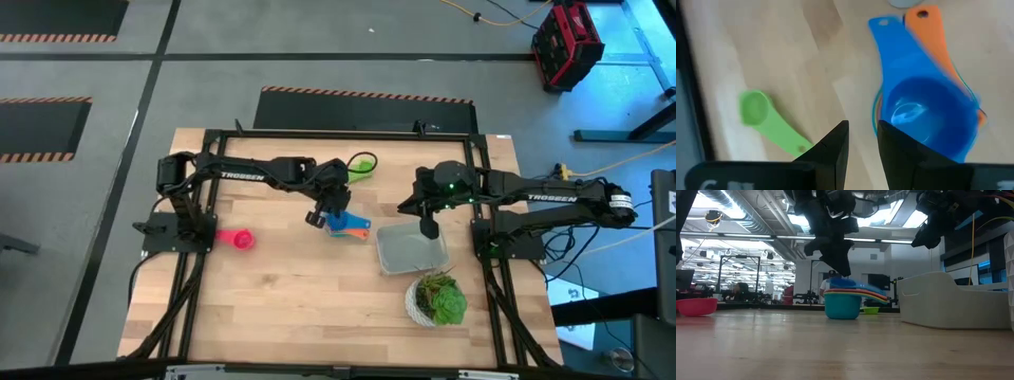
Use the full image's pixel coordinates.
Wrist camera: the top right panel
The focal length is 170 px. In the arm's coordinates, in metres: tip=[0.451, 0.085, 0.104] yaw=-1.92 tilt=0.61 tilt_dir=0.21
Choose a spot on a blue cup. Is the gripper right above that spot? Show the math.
Blue cup: at (924, 113)
Where the gripper would land: (885, 125)
Gap right in the image ≈ 0.041 m
Gap up in the image ≈ 0.011 m
Image right, in the arm's axes = (cos(yaw), sin(yaw)) = (cos(-1.92), sin(-1.92)) = (-0.342, -0.940)
Image up, in the arm's axes = (-sin(yaw), cos(yaw)) = (0.940, -0.342)
Move = gap right · image right + gap up · image up = 0.041 · (-0.342, -0.940) + 0.011 · (0.940, -0.342) = (-0.004, -0.042) m
Target = tip + move = (0.451, 0.085) + (-0.004, -0.042) = (0.447, 0.043) m
Length of the move = √((-0.004)² + (-0.042)²) = 0.042 m
Lined up (within 0.02 m)? 0.042 ≥ 0.02, so no
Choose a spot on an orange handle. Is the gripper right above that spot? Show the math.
Orange handle: at (935, 37)
Where the gripper would land: (885, 125)
Gap right in the image ≈ 0.053 m
Gap up in the image ≈ 0.074 m
Image right, in the arm's axes = (cos(yaw), sin(yaw)) = (cos(-1.92), sin(-1.92)) = (-0.342, -0.940)
Image up, in the arm's axes = (-sin(yaw), cos(yaw)) = (0.940, -0.342)
Move = gap right · image right + gap up · image up = 0.053 · (-0.342, -0.940) + 0.074 · (0.940, -0.342) = (0.051, -0.075) m
Target = tip + move = (0.451, 0.085) + (0.051, -0.075) = (0.502, 0.010) m
Length of the move = √(0.051² + (-0.075)²) = 0.091 m
Lined up (within 0.02 m)? 0.091 ≥ 0.02, so no
